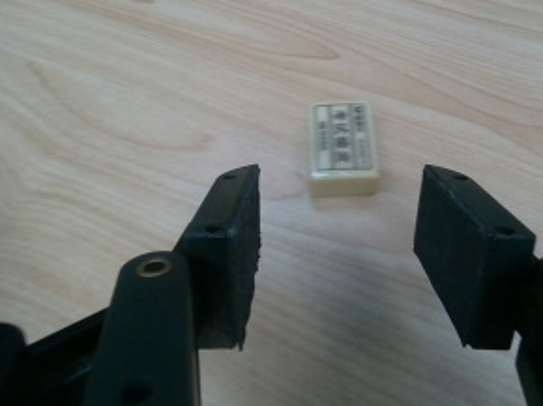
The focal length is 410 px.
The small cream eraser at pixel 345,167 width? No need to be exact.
About 2 cm across.
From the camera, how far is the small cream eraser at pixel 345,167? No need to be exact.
Depth: 13 cm.
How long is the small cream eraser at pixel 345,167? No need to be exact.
I'd guess 3 cm.
